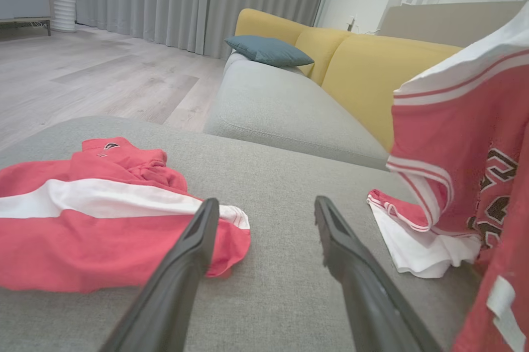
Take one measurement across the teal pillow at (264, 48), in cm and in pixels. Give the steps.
Actual span: about 64.3 cm
Opposite edges: (225, 39), (313, 61)
Span in pixels = sqrt((313 - 225)^2 + (61 - 39)^2) = 91 px
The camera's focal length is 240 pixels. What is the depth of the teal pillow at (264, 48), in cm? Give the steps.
Depth = focal length * actual span / span in pixels = 240 * 64.3 / 91 = 169.6 cm
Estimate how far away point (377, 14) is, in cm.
166.7
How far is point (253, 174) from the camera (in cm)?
34.6
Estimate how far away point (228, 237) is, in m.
0.211
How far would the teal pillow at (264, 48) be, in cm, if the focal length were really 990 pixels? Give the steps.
Depth = focal length * actual span / span in pixels = 990 * 64.3 / 91 = 699.5 cm
